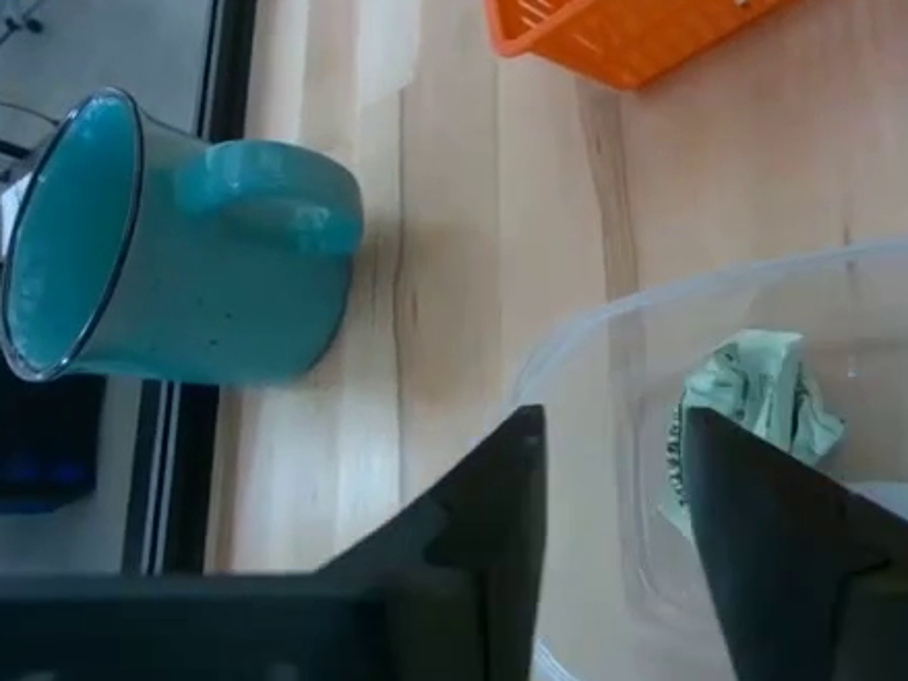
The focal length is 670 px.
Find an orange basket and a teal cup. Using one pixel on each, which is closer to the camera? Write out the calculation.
Orange basket: pixel (617, 5), depth ≈ 18.0 cm
Teal cup: pixel (185, 243), depth ≈ 23.1 cm
Depths: 18.0 < 23.1
Answer: orange basket
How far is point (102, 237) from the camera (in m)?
0.28
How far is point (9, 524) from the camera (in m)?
2.50
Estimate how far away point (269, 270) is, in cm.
25.6
